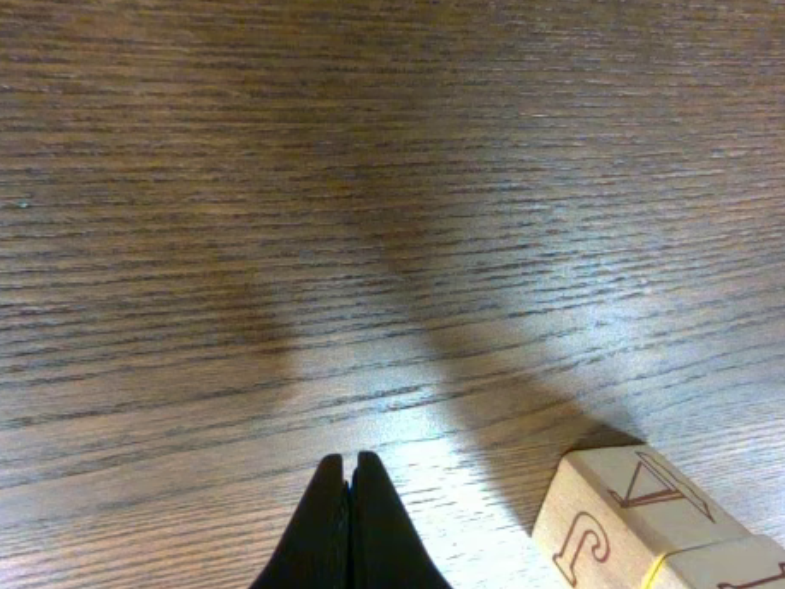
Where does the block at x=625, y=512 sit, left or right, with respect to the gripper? Easy: right.
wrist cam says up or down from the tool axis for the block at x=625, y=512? Down, in the image.
